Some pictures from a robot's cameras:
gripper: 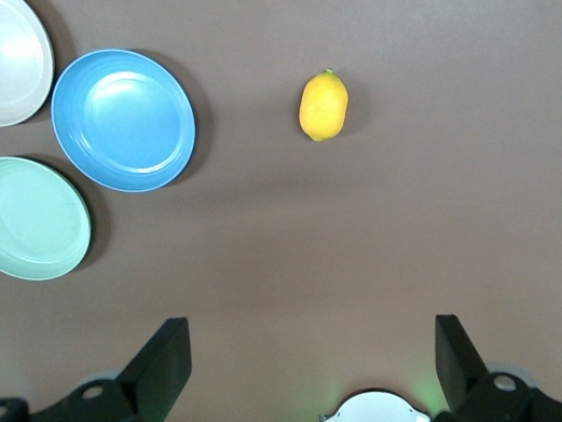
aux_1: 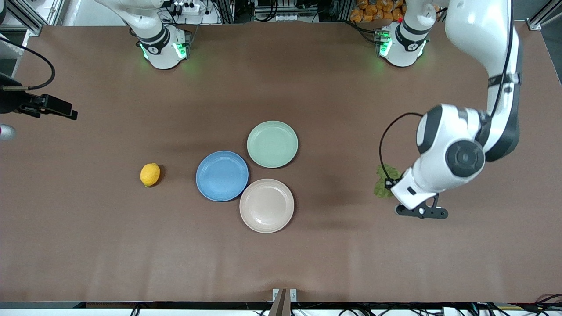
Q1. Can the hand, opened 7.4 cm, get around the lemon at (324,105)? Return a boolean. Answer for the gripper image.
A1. true

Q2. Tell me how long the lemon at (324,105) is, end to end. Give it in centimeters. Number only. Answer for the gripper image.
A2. 9.1

